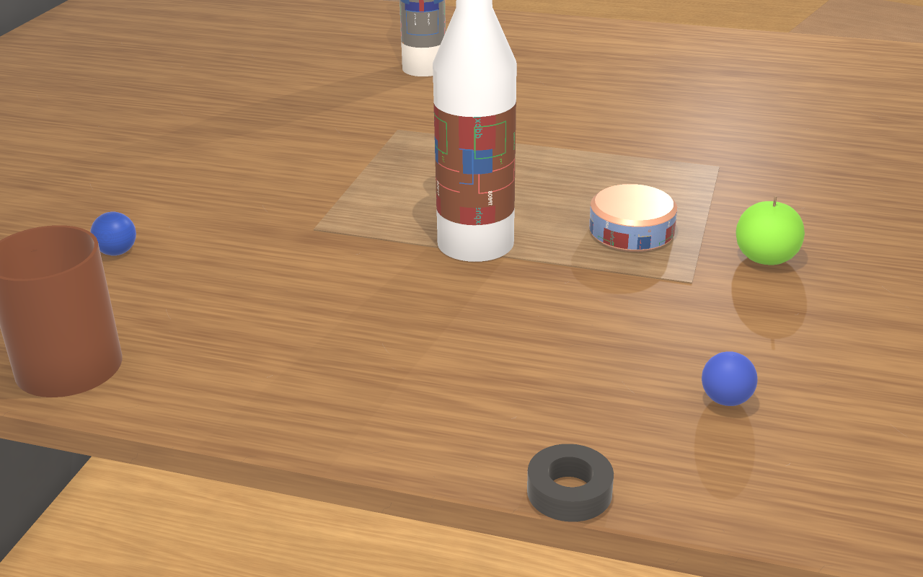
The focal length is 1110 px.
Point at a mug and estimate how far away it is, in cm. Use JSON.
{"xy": [57, 311], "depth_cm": 85.8}
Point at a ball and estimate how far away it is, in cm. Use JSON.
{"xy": [114, 233], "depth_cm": 106.2}
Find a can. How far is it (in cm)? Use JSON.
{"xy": [632, 218], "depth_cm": 106.5}
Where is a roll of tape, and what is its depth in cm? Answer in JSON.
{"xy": [565, 497], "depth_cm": 76.3}
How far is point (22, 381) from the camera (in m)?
0.898
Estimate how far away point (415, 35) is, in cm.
145.4
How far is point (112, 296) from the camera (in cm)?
102.5
